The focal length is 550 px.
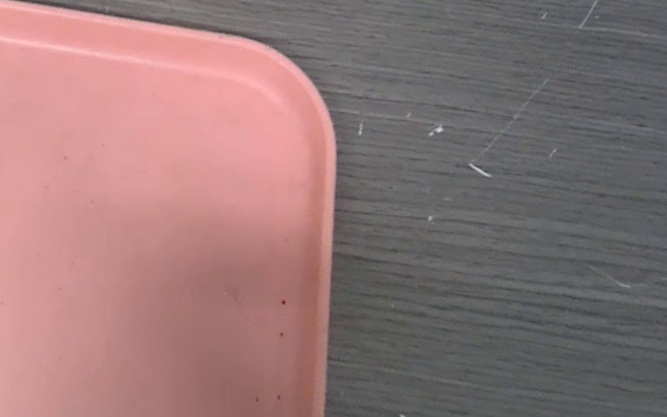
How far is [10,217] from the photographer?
14.9cm

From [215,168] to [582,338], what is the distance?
0.118m

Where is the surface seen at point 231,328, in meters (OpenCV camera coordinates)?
(-0.031, 0.033, 0.164)

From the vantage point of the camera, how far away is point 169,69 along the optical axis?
175mm

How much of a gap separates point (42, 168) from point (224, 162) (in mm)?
59

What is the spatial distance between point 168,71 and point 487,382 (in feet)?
0.429

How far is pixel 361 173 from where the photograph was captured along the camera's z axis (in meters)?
0.188

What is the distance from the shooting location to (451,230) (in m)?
0.193

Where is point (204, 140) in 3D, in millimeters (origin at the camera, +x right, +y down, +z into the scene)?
(-42, -20, 173)

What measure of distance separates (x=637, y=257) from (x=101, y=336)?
16.7cm

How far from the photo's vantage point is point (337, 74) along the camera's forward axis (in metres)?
0.194

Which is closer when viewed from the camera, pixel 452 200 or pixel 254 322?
pixel 254 322

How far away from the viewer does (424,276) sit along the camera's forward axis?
0.187 metres

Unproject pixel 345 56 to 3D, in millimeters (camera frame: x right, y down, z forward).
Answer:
(3, -50, 197)

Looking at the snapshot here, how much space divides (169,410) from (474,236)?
10.7 cm

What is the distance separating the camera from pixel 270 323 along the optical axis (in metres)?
0.168

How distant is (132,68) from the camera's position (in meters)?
0.171

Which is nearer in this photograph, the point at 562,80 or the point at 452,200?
the point at 452,200

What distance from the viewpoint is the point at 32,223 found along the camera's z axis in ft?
0.495

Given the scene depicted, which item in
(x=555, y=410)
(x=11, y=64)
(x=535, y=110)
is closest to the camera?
(x=11, y=64)

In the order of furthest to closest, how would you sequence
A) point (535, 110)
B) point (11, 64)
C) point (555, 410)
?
point (535, 110)
point (555, 410)
point (11, 64)

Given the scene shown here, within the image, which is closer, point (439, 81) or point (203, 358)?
point (203, 358)

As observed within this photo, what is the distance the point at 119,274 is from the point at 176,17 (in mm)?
86
